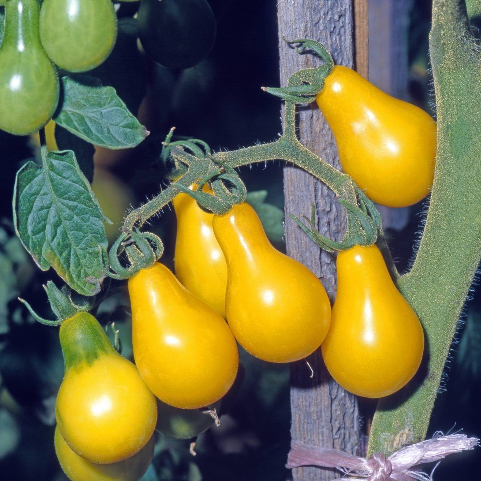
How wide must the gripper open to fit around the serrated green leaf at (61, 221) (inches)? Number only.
1.1
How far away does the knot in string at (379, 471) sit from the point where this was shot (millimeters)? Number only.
325
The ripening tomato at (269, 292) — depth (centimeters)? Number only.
29.5
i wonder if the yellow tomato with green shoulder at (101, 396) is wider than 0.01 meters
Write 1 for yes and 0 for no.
1
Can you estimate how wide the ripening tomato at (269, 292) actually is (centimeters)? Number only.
2.9
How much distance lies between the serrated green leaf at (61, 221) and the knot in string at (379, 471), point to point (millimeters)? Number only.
133
